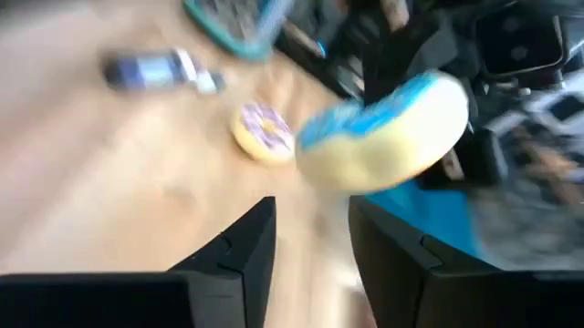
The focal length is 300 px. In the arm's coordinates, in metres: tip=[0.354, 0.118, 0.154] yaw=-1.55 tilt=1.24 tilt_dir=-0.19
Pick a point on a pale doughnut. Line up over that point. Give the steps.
Pale doughnut: pixel (262, 135)
Going straight down, the gripper lands: below the image
Error right in the image ~ 0.030 m
Error up in the image ~ 0.214 m
Image right, in the arm's axes = (cos(yaw), sin(yaw)) = (cos(-1.55), sin(-1.55)) = (0.021, -1.000)
Image up, in the arm's axes = (-sin(yaw), cos(yaw)) = (1.000, 0.021)
Move = error right * image right + error up * image up = 0.030 * (0.021, -1.000) + 0.214 * (1.000, 0.021) = (0.215, -0.026) m
New position = tip + move = (0.354, 0.118) + (0.215, -0.026) = (0.569, 0.092) m
Length of the move = sqrt(0.215**2 + (-0.026)**2) = 0.217 m
Lined up before the move (within 0.02 m)? 0.217 >= 0.02, so no
